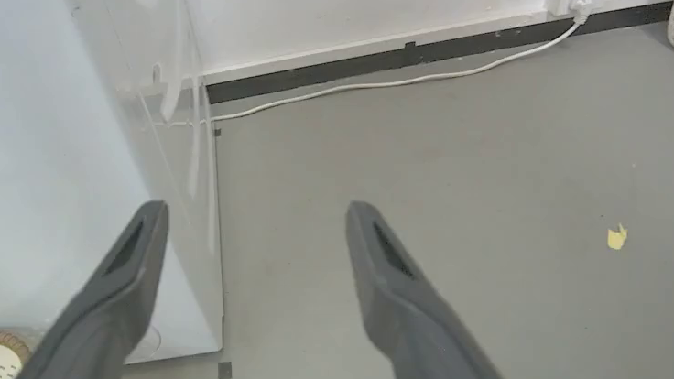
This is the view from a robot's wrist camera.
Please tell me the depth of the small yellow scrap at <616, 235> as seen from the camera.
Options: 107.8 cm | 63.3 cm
63.3 cm
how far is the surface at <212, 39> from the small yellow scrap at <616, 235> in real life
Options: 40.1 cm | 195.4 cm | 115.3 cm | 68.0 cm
68.0 cm
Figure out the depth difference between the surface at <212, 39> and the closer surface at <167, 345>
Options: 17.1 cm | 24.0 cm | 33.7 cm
33.7 cm
